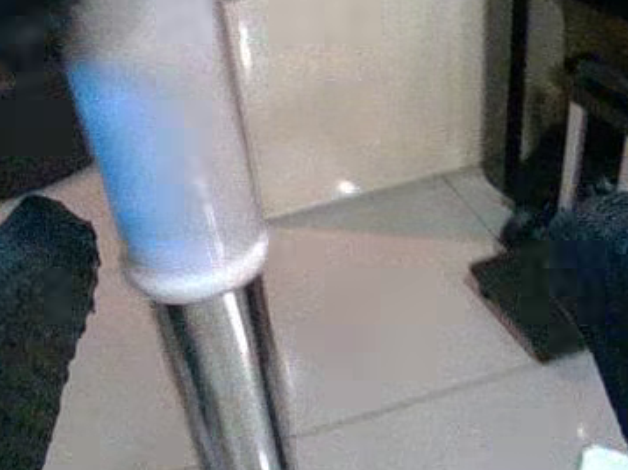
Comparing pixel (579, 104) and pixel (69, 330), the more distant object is pixel (579, 104).
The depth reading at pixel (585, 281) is 10 centimeters.
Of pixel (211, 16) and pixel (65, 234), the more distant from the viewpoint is pixel (211, 16).
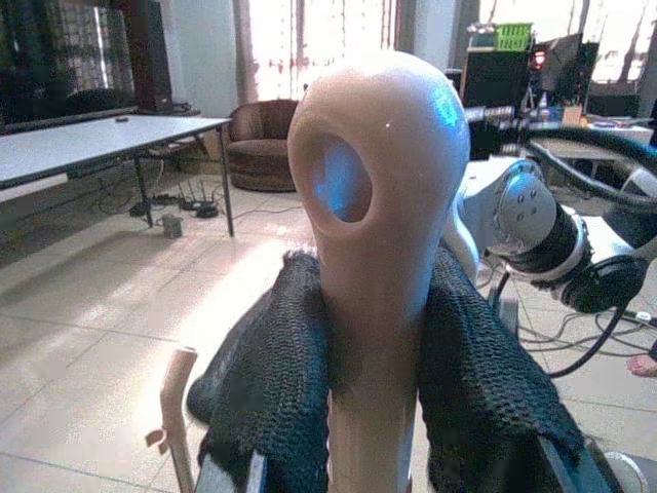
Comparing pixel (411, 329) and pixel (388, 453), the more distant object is pixel (388, 453).
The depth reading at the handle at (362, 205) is 7 centimeters.
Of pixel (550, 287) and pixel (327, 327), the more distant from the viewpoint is pixel (550, 287).
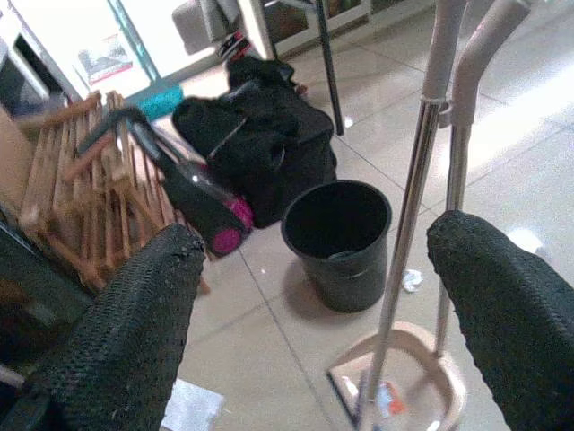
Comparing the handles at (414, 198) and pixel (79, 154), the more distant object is pixel (79, 154).
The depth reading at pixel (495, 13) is 28 centimeters.
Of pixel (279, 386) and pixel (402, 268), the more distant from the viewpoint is pixel (279, 386).
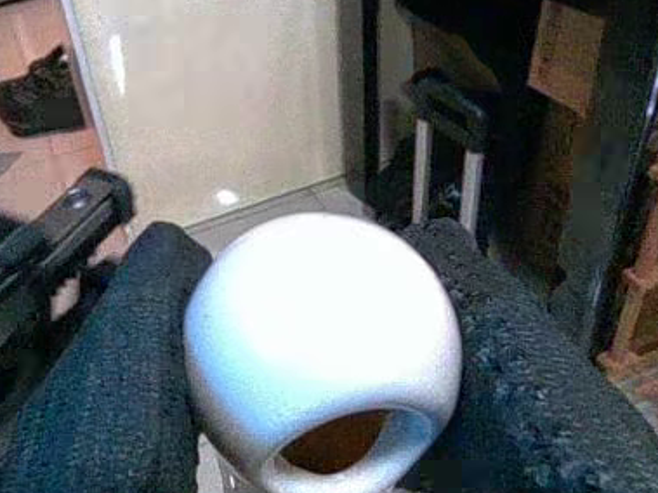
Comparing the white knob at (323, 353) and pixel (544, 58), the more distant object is pixel (544, 58).
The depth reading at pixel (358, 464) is 8 centimeters.
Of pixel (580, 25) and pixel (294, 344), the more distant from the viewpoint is pixel (580, 25).
